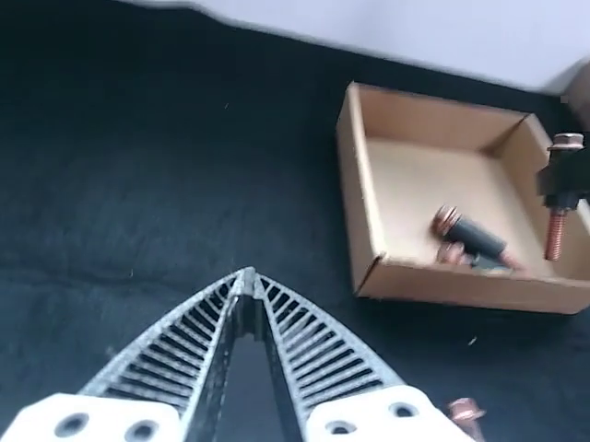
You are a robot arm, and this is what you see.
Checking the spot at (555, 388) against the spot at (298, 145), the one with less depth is the spot at (555, 388).
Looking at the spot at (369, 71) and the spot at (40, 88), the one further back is the spot at (369, 71).
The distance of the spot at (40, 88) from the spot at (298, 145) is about 0.185 m.
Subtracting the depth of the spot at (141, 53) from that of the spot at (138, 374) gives -0.260 m.
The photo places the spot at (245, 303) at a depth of 0.119 m.
